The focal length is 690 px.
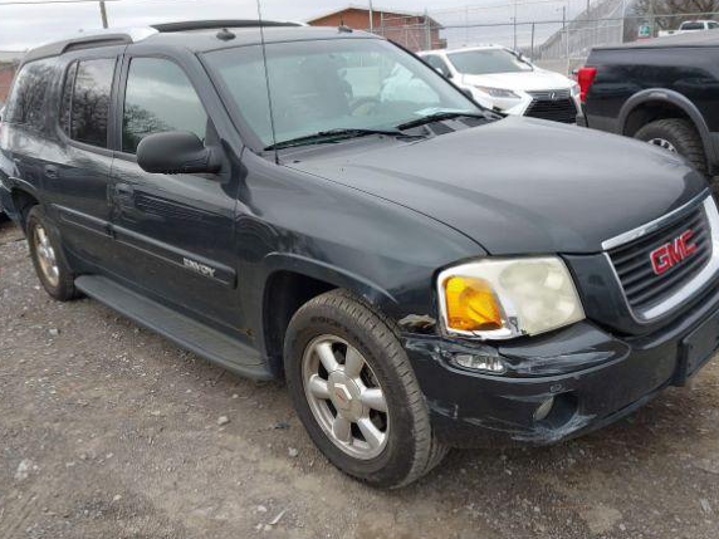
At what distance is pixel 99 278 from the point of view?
4.47m

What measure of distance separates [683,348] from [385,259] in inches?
43.6

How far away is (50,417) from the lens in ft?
11.7

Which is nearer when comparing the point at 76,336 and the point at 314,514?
the point at 314,514

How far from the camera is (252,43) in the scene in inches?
136

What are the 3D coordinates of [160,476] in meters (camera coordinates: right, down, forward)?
(-0.87, 0.91, 3.01)

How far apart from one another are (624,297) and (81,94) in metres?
3.33

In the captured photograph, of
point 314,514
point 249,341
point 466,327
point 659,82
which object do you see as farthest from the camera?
point 659,82

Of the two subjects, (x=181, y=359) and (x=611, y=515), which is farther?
(x=181, y=359)

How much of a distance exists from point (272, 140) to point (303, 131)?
6.9 inches

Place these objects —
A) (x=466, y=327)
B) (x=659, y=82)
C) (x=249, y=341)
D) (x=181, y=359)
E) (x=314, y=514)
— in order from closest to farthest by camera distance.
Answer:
(x=466, y=327), (x=314, y=514), (x=249, y=341), (x=181, y=359), (x=659, y=82)

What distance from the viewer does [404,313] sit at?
7.58 ft

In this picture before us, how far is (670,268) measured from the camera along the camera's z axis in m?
2.53

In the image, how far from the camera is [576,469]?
2.83 meters

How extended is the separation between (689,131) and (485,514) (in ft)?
14.4

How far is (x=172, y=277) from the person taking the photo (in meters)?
3.49

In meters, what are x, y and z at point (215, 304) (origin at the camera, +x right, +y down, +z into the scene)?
(-0.68, 0.17, 3.27)

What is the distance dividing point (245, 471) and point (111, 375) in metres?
1.41

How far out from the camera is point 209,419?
345 centimetres

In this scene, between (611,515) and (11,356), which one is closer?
(611,515)

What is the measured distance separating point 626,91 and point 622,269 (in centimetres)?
440

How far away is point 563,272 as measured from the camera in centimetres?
224

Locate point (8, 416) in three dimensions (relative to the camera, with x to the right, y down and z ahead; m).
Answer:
(-1.85, 0.77, 3.61)
